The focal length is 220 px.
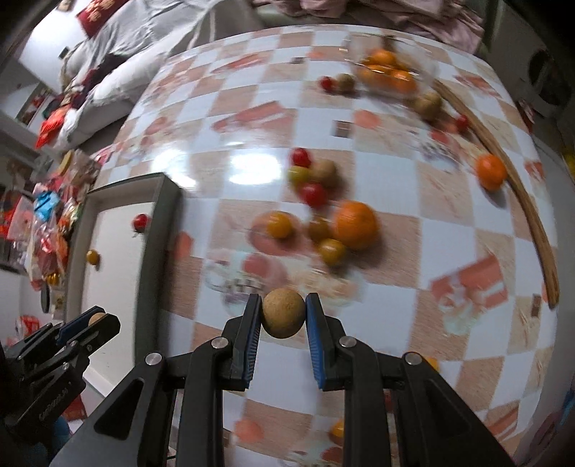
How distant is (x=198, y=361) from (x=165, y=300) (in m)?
0.181

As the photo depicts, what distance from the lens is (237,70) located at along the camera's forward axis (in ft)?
0.934

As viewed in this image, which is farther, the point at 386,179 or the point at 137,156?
the point at 137,156

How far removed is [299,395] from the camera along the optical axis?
16.1 cm

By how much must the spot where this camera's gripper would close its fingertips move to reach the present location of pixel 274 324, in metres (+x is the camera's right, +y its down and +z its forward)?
(-0.005, 0.003, -0.024)

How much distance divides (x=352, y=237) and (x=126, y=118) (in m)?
2.074

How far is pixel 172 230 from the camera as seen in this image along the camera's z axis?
0.754 feet

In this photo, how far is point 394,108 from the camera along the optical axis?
0.203m

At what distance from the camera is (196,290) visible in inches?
8.11

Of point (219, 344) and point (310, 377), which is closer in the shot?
point (219, 344)

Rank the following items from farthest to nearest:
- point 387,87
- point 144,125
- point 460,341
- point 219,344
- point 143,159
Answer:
point 144,125 → point 143,159 → point 387,87 → point 460,341 → point 219,344

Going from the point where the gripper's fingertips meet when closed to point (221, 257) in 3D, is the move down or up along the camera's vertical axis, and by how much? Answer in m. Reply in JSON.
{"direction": "up", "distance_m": 0.025}

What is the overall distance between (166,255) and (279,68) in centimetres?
31.3

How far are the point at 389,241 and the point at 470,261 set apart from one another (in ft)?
0.292

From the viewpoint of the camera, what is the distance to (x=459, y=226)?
0.161 m

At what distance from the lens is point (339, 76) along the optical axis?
8.10 inches

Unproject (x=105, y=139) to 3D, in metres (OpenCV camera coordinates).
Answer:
(-1.573, -0.940, 1.324)

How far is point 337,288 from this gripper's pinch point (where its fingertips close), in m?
0.066

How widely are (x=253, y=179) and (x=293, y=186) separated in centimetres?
4.8

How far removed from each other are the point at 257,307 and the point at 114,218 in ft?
0.969

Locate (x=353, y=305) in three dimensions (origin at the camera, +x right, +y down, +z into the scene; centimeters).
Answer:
(5.9, 4.9, 17.1)

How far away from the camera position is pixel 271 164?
21.9cm

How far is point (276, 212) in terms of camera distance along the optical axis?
0.190m

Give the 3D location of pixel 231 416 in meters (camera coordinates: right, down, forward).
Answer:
(-0.050, 0.170, 0.167)

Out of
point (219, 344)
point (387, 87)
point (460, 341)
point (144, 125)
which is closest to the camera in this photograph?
point (219, 344)

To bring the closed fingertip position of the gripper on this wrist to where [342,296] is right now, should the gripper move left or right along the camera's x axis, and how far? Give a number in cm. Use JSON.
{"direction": "right", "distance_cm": 4.9}

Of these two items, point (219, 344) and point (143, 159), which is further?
point (143, 159)
